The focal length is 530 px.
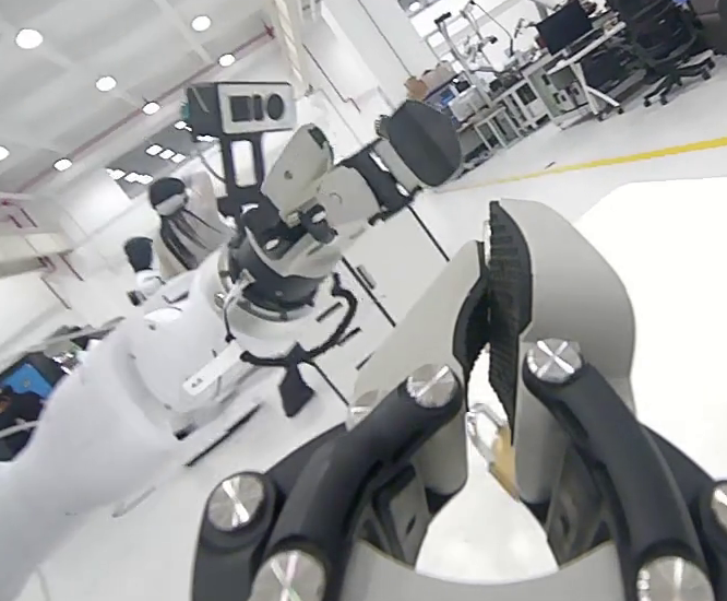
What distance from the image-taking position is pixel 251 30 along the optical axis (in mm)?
6773

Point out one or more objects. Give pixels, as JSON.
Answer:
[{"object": "key", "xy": [489, 442]}]

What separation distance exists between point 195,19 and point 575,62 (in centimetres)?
432.3

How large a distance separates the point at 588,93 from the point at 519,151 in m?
1.269

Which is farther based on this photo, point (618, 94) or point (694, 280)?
point (618, 94)

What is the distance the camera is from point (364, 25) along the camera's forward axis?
543.5 cm

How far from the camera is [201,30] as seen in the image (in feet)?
20.462

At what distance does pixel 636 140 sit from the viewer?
3.519 m

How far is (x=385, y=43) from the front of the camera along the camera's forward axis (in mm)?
5459

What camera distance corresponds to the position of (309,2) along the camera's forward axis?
20.172 feet

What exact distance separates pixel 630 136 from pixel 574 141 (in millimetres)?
1067

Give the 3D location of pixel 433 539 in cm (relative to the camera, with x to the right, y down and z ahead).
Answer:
(5.4, 17.2, 38.9)

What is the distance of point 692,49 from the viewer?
3819 millimetres

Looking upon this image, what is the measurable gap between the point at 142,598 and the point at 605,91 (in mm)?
5589

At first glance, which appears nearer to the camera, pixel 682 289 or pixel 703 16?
pixel 682 289

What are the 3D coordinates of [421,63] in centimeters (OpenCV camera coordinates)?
(66.7, -261.8, 551.7)

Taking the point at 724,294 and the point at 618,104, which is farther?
the point at 618,104

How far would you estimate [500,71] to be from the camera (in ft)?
20.216
